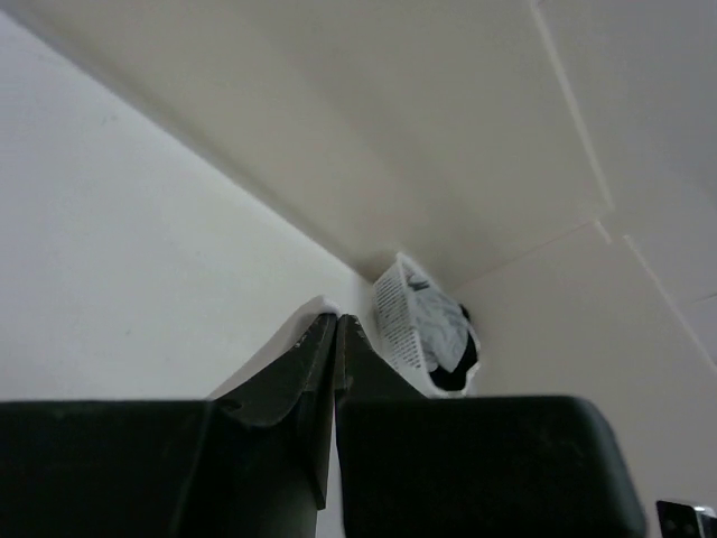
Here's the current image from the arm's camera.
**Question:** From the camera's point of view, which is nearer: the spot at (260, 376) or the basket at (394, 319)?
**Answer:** The spot at (260, 376).

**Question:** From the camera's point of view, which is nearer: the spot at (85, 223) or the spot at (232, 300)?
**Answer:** The spot at (85, 223).

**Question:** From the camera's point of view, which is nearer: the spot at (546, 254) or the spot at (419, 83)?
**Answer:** The spot at (419, 83).

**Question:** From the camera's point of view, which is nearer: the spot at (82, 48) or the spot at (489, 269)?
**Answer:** The spot at (82, 48).

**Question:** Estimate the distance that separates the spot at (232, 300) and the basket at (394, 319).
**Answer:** 41.0 cm.

